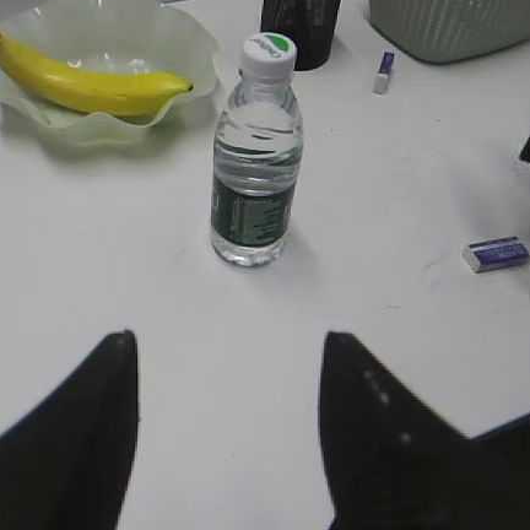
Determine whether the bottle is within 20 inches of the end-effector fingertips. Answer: yes
